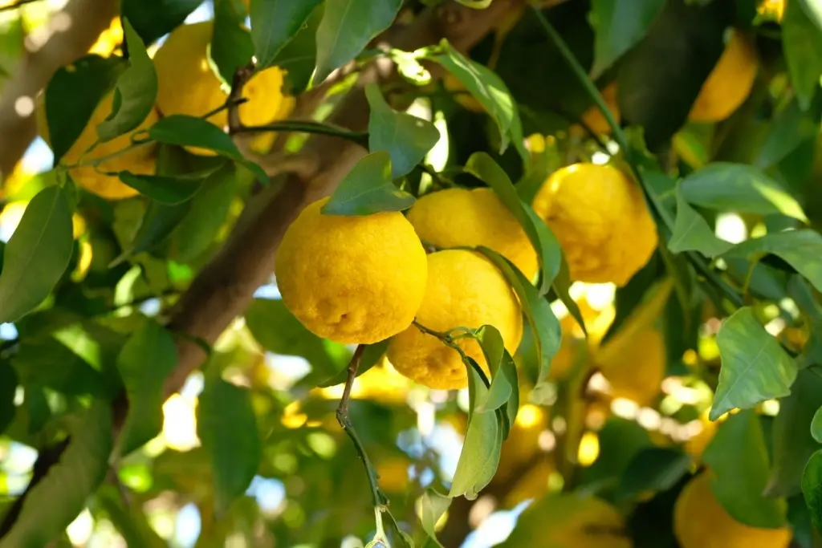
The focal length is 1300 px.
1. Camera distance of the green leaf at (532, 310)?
I'd estimate 66.4 cm.
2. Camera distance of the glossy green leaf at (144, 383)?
I'd estimate 78.2 cm.
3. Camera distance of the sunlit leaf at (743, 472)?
I'd estimate 81.3 cm.
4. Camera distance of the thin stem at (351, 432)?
I'd estimate 60.5 cm.
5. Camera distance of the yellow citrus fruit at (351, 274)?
I'd estimate 61.4 cm.
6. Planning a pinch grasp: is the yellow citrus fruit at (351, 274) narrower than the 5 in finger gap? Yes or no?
yes
